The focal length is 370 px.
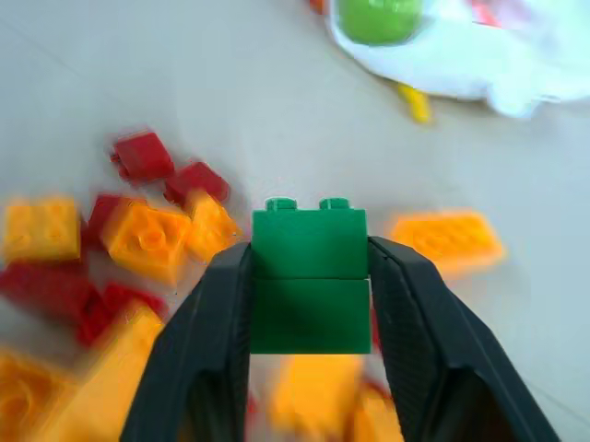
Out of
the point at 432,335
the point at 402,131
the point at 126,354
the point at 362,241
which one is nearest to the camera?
the point at 432,335

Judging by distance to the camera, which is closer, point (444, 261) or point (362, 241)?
point (362, 241)

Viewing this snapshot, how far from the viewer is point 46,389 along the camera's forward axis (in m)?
0.139

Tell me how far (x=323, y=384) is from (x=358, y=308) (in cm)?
7.7

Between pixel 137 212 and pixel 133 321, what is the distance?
60 millimetres

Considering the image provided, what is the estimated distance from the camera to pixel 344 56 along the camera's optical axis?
0.310m

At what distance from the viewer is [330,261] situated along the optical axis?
0.316 ft

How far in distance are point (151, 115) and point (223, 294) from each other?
0.217 m

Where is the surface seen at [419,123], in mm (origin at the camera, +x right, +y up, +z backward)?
(102, 76, -285)

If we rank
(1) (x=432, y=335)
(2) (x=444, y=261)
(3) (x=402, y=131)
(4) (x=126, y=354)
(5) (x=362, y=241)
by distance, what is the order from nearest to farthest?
(1) (x=432, y=335)
(5) (x=362, y=241)
(4) (x=126, y=354)
(2) (x=444, y=261)
(3) (x=402, y=131)

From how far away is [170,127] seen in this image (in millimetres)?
248

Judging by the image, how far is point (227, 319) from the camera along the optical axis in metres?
0.064

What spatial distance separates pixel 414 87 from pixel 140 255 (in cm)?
24.9

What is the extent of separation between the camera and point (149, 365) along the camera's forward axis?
6.0 centimetres

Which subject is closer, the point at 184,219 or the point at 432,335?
the point at 432,335

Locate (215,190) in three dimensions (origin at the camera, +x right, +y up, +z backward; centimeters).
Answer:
(-4.4, 1.8, -21.4)

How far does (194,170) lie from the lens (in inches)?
8.55

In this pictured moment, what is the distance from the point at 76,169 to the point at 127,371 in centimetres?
13.9

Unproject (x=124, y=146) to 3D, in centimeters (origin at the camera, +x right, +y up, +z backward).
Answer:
(-9.8, 4.3, -21.4)

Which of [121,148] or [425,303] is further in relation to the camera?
[121,148]

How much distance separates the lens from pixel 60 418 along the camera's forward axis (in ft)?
0.394

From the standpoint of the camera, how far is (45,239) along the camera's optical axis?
16.6 centimetres

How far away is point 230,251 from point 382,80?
263mm
